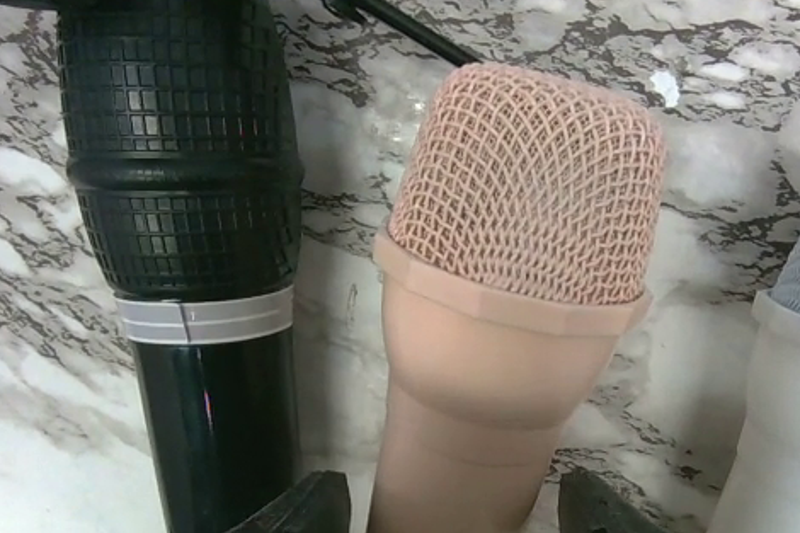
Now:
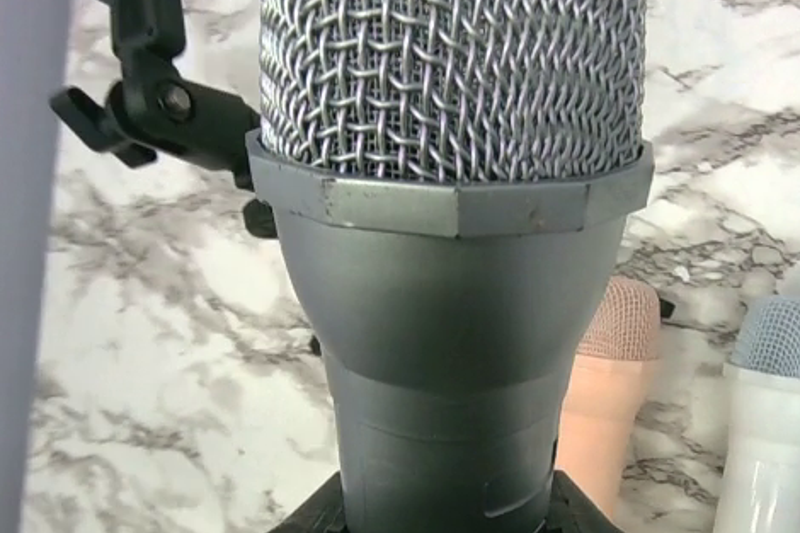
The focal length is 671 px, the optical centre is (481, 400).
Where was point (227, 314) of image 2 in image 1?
out of view
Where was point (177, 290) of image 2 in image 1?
out of view
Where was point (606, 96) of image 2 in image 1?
moved
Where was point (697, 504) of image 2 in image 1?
hidden
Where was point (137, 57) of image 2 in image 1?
out of view
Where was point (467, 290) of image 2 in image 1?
moved
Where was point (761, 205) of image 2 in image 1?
out of view
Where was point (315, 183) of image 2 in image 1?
moved
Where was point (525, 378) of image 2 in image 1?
moved
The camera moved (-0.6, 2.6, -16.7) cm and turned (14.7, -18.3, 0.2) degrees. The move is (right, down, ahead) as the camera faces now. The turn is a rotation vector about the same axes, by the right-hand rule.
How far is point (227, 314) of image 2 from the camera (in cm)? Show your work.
In image 1: out of view, so can't triangulate
Depth by eye ≈ 42.3 cm
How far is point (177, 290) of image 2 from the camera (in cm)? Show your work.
In image 1: out of view, so can't triangulate
Depth by eye ≈ 44.1 cm
